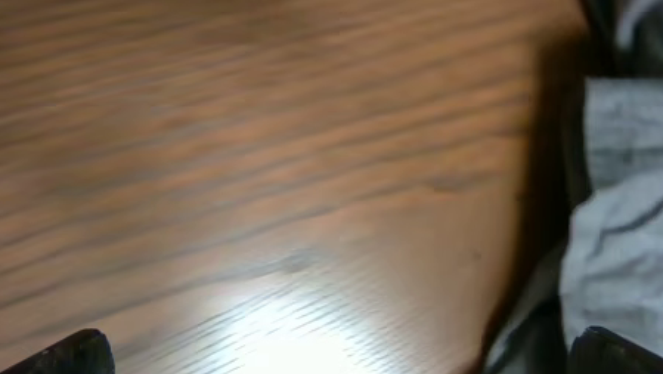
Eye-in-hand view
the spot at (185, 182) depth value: 19 centimeters
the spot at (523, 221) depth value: 26 centimeters
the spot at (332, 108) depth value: 21 centimeters
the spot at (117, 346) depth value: 19 centimeters
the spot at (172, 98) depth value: 19 centimeters
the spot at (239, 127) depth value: 20 centimeters
